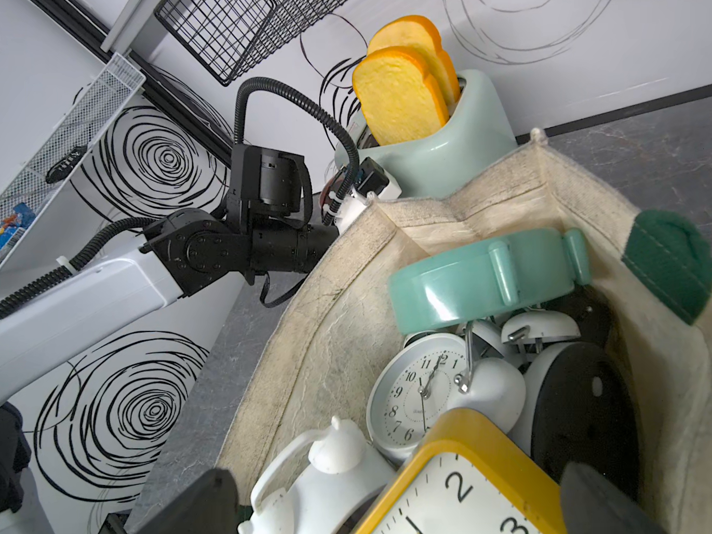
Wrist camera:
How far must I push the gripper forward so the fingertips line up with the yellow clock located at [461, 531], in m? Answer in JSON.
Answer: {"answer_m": 0.027}
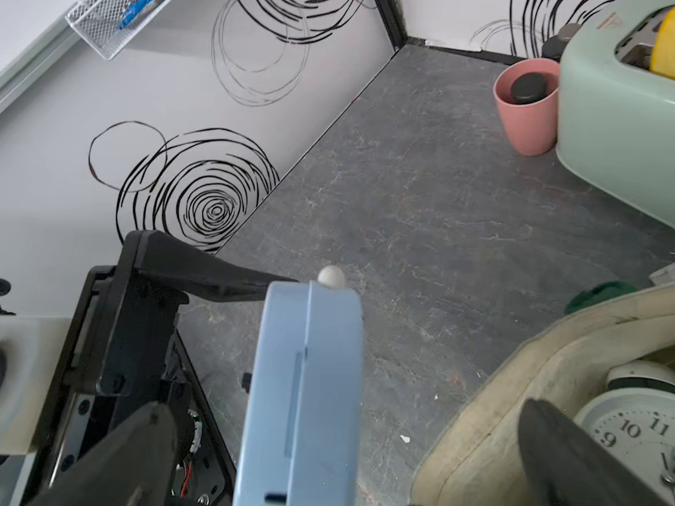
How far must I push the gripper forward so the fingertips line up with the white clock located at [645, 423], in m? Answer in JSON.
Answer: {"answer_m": 0.100}
